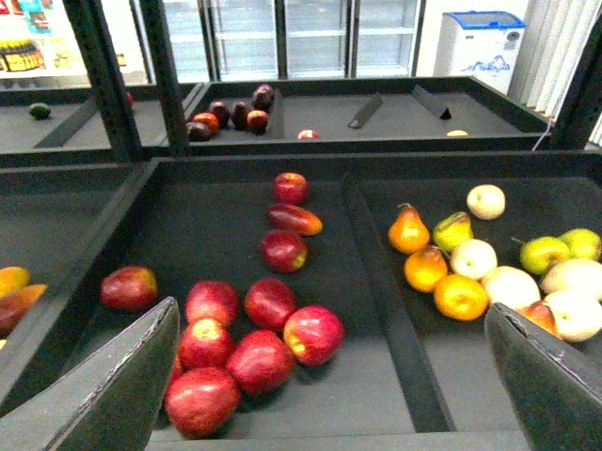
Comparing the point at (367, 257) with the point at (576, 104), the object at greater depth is the point at (576, 104).
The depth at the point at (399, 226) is 73.8 centimeters.
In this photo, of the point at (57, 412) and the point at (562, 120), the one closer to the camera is the point at (57, 412).
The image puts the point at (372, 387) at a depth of 51.3 centimeters.
